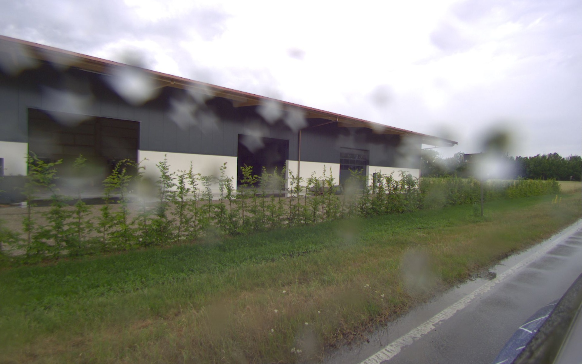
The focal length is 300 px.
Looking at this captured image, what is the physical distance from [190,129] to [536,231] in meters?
21.8

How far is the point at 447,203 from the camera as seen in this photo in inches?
644

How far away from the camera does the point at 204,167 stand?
24.5m

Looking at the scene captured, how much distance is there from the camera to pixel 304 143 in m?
31.7

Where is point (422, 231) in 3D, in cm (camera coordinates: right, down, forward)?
(437, 163, 971)

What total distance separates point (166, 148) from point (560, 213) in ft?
75.6

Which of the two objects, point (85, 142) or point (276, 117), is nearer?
point (276, 117)

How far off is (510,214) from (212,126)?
2061 cm

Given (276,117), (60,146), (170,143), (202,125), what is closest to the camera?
(170,143)

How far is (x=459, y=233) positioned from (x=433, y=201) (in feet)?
21.3

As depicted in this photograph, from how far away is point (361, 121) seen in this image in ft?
97.8

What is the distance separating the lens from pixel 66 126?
36256 mm

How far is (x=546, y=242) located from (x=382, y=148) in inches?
1380

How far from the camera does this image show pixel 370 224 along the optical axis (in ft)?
34.6

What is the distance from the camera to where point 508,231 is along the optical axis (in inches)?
302

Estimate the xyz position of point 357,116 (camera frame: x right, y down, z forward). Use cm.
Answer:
(679, -572, 2907)

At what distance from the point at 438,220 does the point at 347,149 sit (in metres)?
25.6

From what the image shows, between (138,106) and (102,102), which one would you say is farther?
(138,106)

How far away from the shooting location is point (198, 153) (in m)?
24.2

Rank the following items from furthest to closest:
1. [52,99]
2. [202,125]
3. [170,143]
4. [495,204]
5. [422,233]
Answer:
[202,125] → [170,143] → [495,204] → [52,99] → [422,233]

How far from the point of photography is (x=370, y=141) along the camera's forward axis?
129 feet

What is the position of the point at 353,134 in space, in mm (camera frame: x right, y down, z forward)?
(8203, -5188, 37024)

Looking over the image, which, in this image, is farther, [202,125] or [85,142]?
[85,142]
